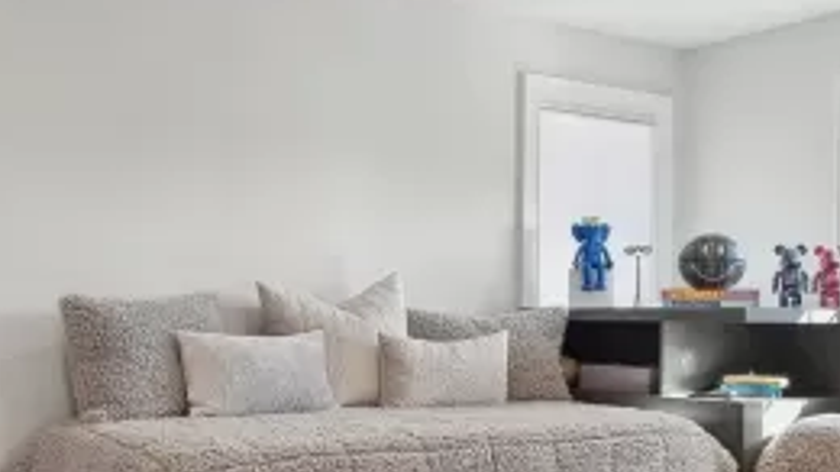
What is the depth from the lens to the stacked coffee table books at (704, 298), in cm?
423.8
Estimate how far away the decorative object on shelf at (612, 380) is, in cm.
421.1
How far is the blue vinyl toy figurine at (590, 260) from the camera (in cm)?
470.7
